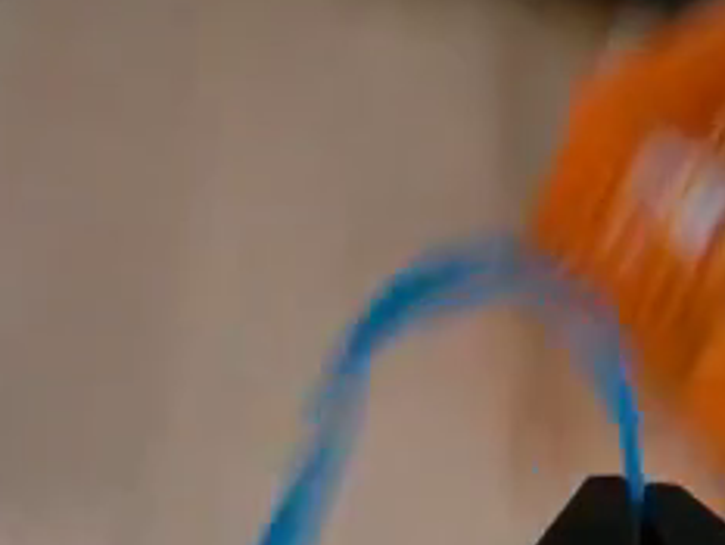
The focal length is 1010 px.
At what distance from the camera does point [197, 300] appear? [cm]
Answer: About 24.7 cm.
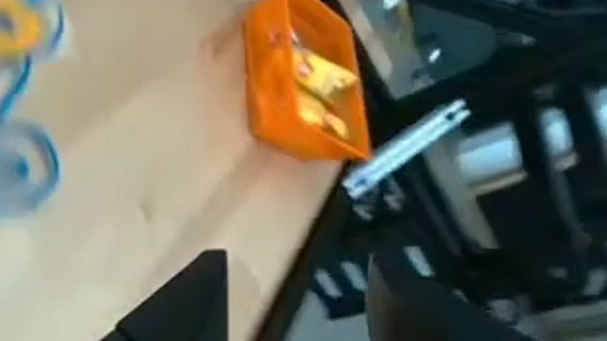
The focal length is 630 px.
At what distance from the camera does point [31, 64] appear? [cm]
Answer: About 36.6 cm.
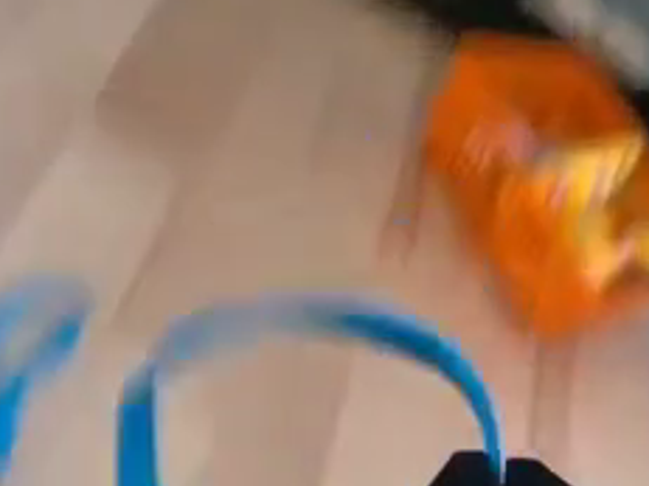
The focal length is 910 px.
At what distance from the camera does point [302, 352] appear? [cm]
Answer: About 39.2 cm.
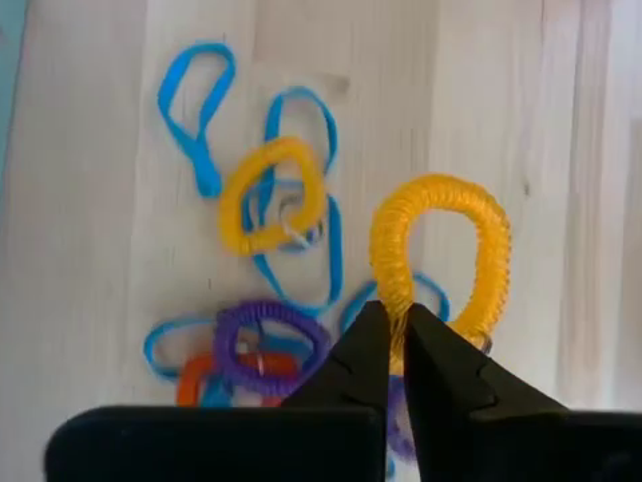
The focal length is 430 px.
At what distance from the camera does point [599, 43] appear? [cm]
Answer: About 25.6 cm.
